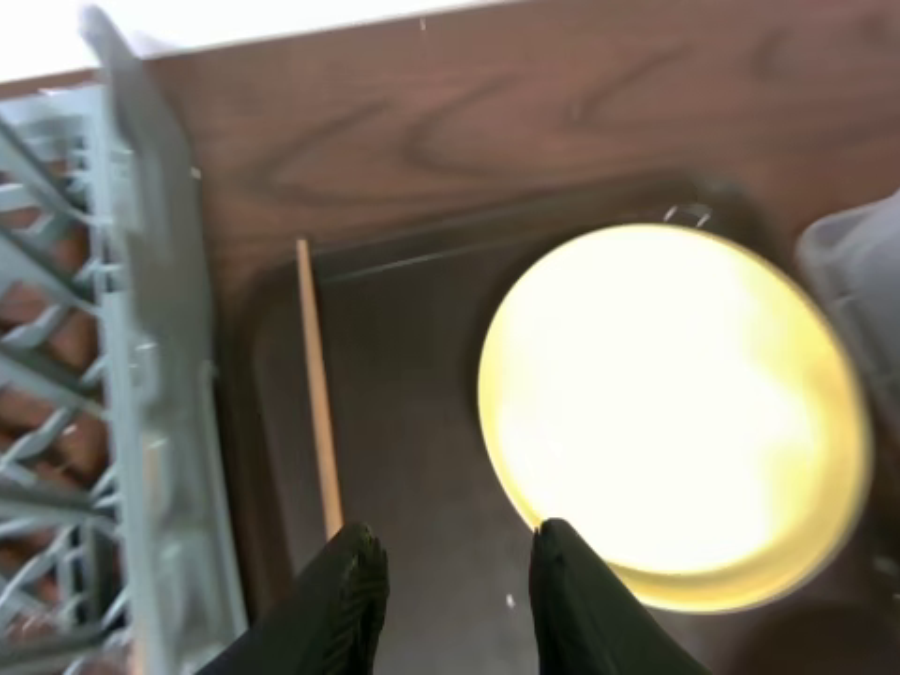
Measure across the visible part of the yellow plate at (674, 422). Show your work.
True span ≈ 18.9 cm
Edges: (507, 298), (850, 530)
Span in pixels = sqrt((850 - 507)^2 + (530 - 298)^2) = 414 px
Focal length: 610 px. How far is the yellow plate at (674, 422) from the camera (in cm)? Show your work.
Distance = focal length * true span / span in pixels = 610 * 18.9 / 414 = 27.8 cm
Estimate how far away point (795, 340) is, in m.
0.309
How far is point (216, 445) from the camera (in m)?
0.260
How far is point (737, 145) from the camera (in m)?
0.369
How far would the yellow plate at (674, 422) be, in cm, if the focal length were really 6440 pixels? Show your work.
Distance = focal length * true span / span in pixels = 6440 * 18.9 / 414 = 294.0 cm
